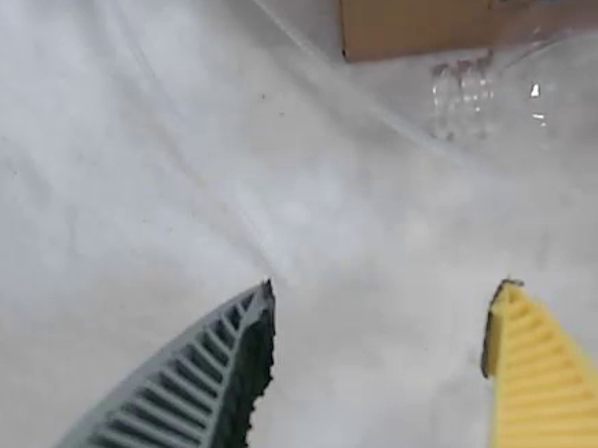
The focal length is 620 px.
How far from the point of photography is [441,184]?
0.173m

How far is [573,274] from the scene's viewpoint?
0.533 ft

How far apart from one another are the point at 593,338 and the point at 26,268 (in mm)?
157

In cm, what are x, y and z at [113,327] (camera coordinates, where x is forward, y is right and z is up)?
(17.5, -5.1, -2.9)

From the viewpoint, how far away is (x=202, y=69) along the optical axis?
0.192 m

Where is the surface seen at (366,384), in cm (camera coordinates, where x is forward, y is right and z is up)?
(16.3, 1.8, -4.2)

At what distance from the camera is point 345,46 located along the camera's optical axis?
175mm

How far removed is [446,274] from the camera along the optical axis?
0.547 feet

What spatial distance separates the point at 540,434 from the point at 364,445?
0.076 m

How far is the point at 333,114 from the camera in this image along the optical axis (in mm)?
182

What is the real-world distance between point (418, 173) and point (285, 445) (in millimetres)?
82

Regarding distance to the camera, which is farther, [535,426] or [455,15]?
[455,15]

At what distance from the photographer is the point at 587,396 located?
3.82 inches

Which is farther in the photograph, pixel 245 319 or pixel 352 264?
pixel 352 264

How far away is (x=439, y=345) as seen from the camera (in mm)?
163

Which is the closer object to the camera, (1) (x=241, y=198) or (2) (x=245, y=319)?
(2) (x=245, y=319)

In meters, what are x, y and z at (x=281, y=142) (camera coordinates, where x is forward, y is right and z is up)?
(0.182, -0.005, 0.024)

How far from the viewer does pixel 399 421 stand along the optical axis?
0.160 metres

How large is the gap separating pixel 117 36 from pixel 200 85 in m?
0.033

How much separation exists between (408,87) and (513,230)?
2.03 inches

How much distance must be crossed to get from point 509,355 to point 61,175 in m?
0.140
